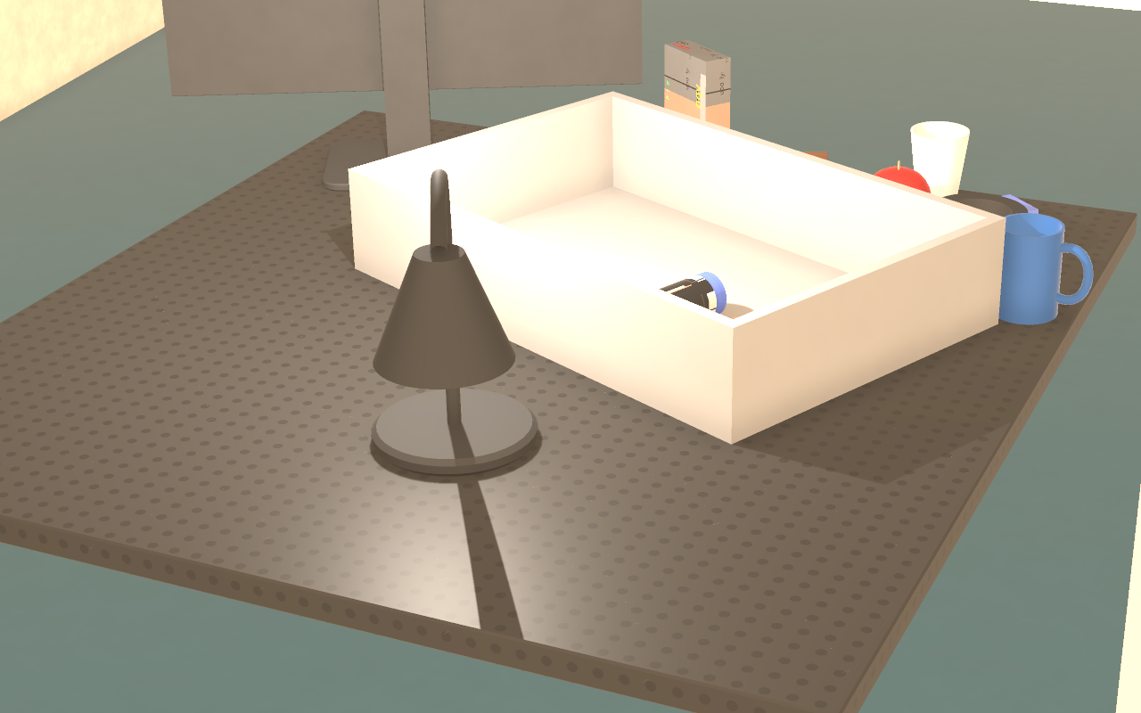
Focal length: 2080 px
Question: Checking: how far is the cup at pixel column 939, row 154 from the spot at pixel column 701, row 160? Report lengths in m.
Answer: About 0.29 m apart.

Question: ok so the mug at pixel column 1037, row 269 and the monitor at pixel column 397, row 54, which one is further away from the camera in this shot
Answer: The monitor, I'd say.

Question: Give me the depth of the spot at pixel column 918, row 279. Report lengths in m.
Answer: It's roughly 2.07 m from the lens.

Question: Estimate how far from the lens the spot at pixel column 259, row 279 is. Report lengths in m.
Answer: I'd estimate 2.34 m.

Question: Find the depth of the spot at pixel column 949, row 91. Report lengths in m.
Answer: 5.89 m or so.

